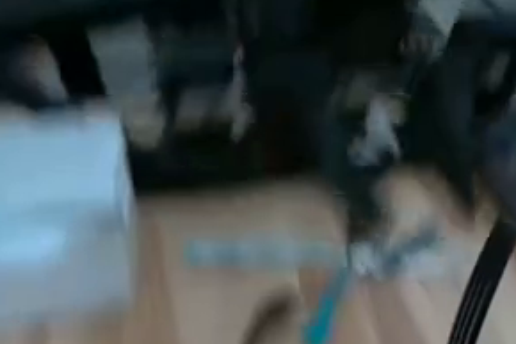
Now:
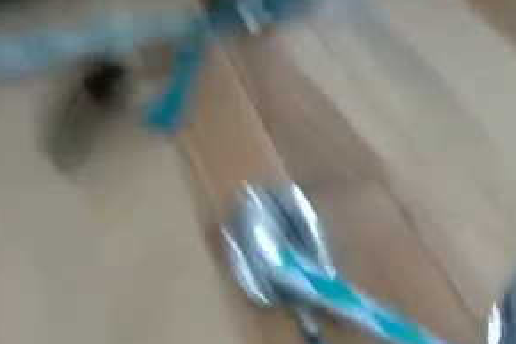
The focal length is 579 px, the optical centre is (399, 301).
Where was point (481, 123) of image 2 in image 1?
out of view
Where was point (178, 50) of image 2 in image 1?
[326, 280]
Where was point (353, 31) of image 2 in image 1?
[451, 296]
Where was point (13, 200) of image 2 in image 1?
out of view
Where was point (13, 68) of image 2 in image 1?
[203, 262]
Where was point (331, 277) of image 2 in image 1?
out of view
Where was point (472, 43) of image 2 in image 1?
out of view
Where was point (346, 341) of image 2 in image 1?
out of view
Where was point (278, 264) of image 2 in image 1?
out of view
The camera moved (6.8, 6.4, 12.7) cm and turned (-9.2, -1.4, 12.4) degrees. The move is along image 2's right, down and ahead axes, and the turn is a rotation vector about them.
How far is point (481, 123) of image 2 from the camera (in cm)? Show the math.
Same point in image 1: out of view, so can't triangulate
Depth ≈ 25.9 cm
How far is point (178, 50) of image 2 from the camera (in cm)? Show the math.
Same point in image 1: (326, 280)
Lens distortion: small
Without the rotation = (326, 280) rotated by (9.2, 1.4, -12.4) degrees = (326, 202)
Parallax in y = 202 - 50 = 152 px
Pixels from centre = 202 - 301 = -99 px
Depth = (focal length · move down - pixels from centre · move ahead) / parallax = (579 · 6.4 - (-99) · 12.7) / 152 = (3705.6 - (-1257.3)) / 152 = 4962.9 / 152 = 32.7 cm
